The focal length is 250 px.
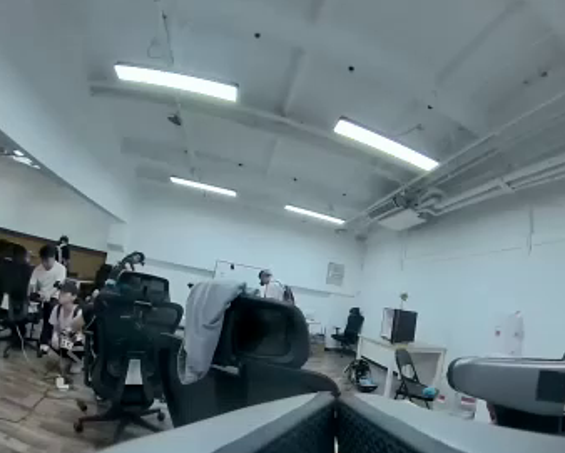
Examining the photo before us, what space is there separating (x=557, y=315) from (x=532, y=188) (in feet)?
5.536

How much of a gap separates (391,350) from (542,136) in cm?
352.2

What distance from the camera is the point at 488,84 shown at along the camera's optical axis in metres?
2.179

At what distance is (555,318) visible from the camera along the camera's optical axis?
1.596 m

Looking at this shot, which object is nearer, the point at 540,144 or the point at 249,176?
the point at 540,144

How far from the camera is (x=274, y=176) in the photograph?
536.7 centimetres

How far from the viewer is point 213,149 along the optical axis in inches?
192.63

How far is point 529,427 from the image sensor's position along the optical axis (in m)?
0.083

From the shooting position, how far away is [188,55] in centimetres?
299.4

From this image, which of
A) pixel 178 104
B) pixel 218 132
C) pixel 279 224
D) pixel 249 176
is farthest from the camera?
pixel 279 224

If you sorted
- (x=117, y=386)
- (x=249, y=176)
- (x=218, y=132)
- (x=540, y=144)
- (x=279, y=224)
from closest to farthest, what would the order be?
(x=117, y=386) < (x=540, y=144) < (x=218, y=132) < (x=249, y=176) < (x=279, y=224)

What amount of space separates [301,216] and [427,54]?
14.798 feet

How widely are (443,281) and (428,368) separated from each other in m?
1.429

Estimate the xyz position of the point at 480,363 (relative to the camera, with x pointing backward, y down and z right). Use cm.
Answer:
(-11.5, 8.6, 12.5)

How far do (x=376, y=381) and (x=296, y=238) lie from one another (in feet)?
12.228

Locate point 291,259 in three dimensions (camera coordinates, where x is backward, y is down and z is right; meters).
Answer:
(-6.023, 0.797, 0.210)

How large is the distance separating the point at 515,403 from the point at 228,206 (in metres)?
6.319

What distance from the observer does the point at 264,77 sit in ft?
10.365

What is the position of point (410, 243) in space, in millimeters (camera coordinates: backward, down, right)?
(-4651, 291, 2562)

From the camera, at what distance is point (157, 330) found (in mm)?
1528

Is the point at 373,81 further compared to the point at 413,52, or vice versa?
the point at 373,81

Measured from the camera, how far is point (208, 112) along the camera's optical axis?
148.43 inches

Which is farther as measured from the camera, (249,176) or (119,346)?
(249,176)
